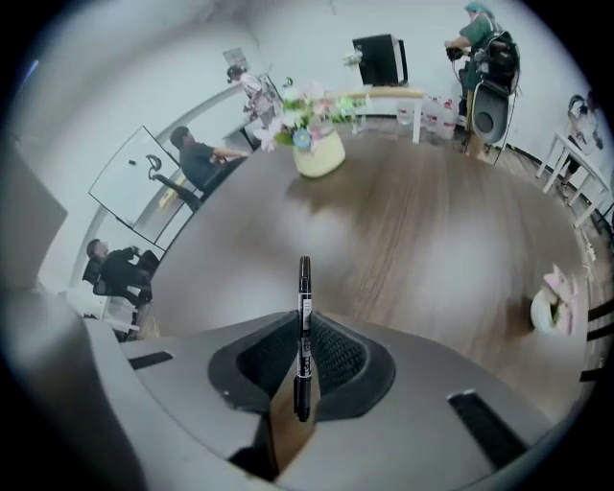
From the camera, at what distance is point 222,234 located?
36.0 centimetres

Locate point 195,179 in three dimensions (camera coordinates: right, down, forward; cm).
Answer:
(-118.0, -67.3, 125.5)

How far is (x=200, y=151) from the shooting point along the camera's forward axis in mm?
1162

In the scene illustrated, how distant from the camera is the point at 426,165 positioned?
0.823 feet

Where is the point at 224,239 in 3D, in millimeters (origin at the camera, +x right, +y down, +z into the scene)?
(-212, -9, 347)

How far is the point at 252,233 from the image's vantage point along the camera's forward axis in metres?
0.317

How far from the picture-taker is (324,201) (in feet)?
0.954

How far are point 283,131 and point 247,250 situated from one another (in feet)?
0.837

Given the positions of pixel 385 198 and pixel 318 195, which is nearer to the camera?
pixel 385 198

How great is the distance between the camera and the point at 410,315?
5.79 inches

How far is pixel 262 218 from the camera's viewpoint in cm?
33.2

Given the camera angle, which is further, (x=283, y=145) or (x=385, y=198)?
(x=283, y=145)

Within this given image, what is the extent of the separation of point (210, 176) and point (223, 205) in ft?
3.831

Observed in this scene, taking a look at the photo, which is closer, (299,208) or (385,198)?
(385,198)

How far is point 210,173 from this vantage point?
1.270 metres

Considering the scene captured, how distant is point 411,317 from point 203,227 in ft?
1.851

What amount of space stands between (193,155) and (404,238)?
1869 mm
